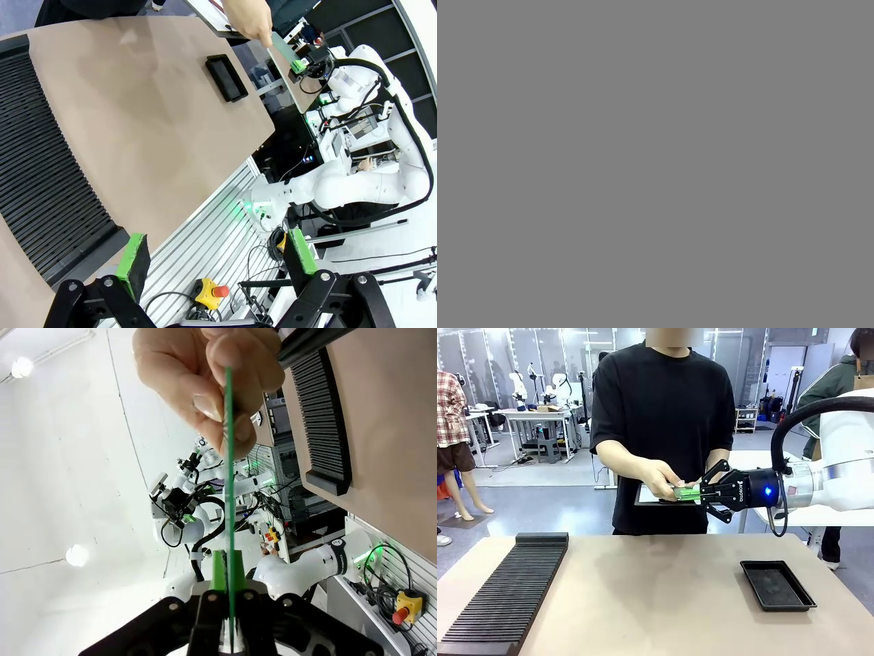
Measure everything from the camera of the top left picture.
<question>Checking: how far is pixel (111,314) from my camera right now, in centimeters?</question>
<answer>It's roughly 9.1 centimeters from the lens.</answer>
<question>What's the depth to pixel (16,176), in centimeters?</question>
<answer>I'd estimate 31.8 centimeters.</answer>
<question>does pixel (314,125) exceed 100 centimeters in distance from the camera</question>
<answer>Yes</answer>
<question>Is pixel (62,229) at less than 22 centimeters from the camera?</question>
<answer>No</answer>
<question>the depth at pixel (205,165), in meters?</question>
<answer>That's 0.698 meters.</answer>
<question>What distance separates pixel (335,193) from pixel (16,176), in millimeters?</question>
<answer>Roughly 868 millimeters in a straight line.</answer>
